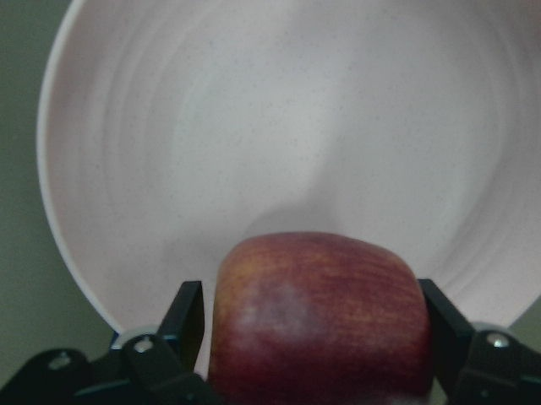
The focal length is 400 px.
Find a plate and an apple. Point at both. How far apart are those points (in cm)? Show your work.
Plate: at (204, 126), depth ≈ 14.9 cm
Apple: at (322, 322), depth ≈ 11.1 cm
Gap across the image ≈ 7.4 cm
Depth gap = 14.9 - 11.1 = 3.8 cm
Straight-line distance = √(gap across the image² + depth gap²) = √(7.4² + 3.8²) = 8.3 cm
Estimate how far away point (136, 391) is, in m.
0.084
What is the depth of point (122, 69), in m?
0.132
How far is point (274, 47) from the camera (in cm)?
14.2
